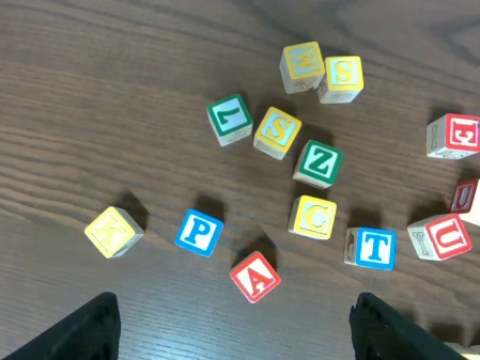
If the gripper moves 100 millimetres in the direction it points, is it still short of the yellow block at x=302, y=55, or not? Write 1 for yes and 0 for no.
1
To get my fingers lined up with the yellow block at x=302, y=55, which way and how far do I move sideways in millimetres?
right 59
How deep is the yellow cube at x=313, y=210 relative to the fingertips, in the gripper's pointing direction in millimetres? Digits only.
170
Quick one: in the hand's frame, is the yellow block at x=302, y=55 up or down from the tool line, and how far in millimetres?
up 46
Is the yellow cube at x=313, y=210 positioned to the left or right of the gripper in this frame?
right
